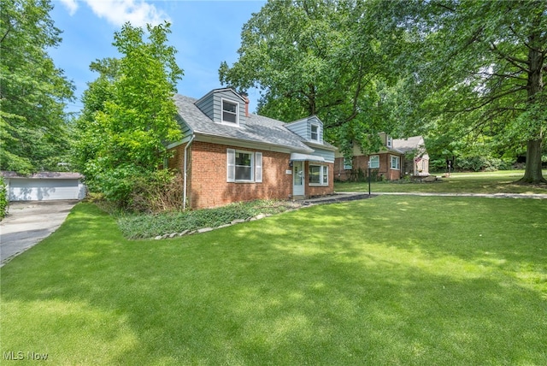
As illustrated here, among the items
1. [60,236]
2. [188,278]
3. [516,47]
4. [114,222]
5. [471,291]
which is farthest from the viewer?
[516,47]

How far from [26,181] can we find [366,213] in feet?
96.1

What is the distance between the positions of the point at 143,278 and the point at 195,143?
6194 millimetres

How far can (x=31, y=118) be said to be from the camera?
705 inches

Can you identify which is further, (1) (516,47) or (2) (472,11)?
(1) (516,47)

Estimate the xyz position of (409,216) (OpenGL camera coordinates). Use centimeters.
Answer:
(458, -113, -804)

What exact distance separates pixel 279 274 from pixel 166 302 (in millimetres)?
1765

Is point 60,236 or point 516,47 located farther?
point 516,47

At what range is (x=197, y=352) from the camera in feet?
7.83

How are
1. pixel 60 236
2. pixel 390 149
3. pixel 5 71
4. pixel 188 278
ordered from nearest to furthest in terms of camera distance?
pixel 188 278
pixel 60 236
pixel 5 71
pixel 390 149

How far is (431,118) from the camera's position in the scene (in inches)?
545

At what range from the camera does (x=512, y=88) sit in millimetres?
13656

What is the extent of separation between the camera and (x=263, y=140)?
37.0 ft

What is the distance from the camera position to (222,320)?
9.49 feet

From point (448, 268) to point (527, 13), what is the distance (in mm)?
7983

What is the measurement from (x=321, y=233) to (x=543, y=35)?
12.4 metres

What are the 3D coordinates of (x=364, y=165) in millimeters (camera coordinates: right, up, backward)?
(10229, 1969, -26906)

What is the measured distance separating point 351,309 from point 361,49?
12248 mm

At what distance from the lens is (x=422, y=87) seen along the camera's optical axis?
1045 centimetres

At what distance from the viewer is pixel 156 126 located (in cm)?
955

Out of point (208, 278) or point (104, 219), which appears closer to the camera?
point (208, 278)

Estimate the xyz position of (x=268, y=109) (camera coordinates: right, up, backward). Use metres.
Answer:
(-0.44, 6.98, -22.61)

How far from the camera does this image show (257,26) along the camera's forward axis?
24.0 m
